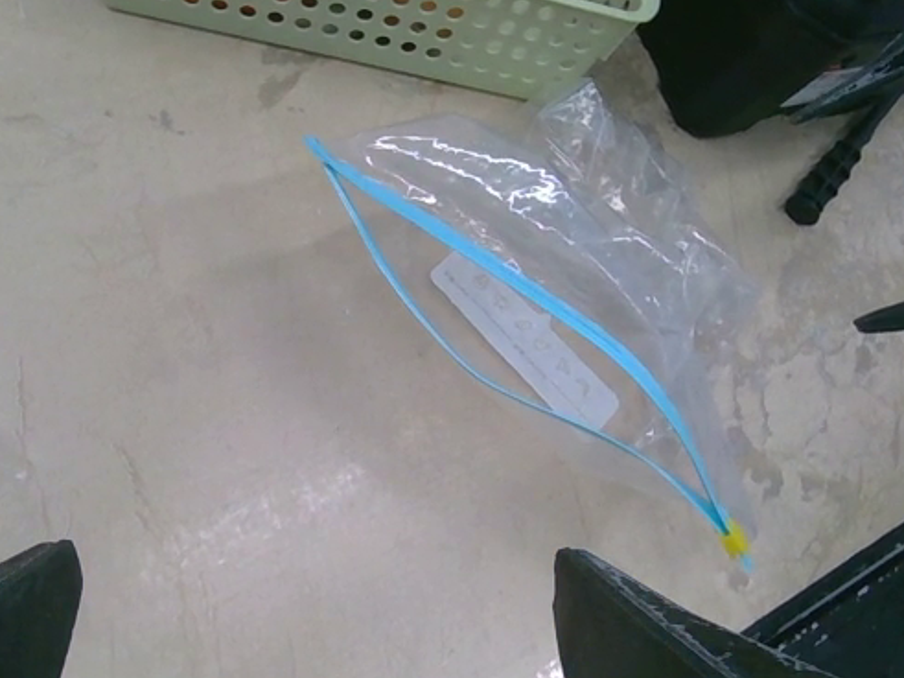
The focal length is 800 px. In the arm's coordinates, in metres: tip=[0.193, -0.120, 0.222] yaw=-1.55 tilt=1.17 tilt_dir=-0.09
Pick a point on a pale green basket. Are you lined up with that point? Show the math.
Pale green basket: pixel (490, 37)
Where the gripper would land if lowered straight down: (210, 632)
Error right in the image ≈ 0.126 m
Error up in the image ≈ 0.309 m
Image right, in the arm's axes = (cos(yaw), sin(yaw)) = (cos(-1.55), sin(-1.55)) = (0.021, -1.000)
Image up, in the arm's axes = (-sin(yaw), cos(yaw)) = (1.000, 0.021)
Move = error right · image right + error up · image up = 0.126 · (0.021, -1.000) + 0.309 · (1.000, 0.021) = (0.312, -0.120) m
New position = tip + move = (0.193, -0.120) + (0.312, -0.120) = (0.505, -0.240) m
Distance to move = √(0.312² + (-0.120)²) = 0.334 m
Lined up (within 0.02 m)? 0.334 ≥ 0.02, so no
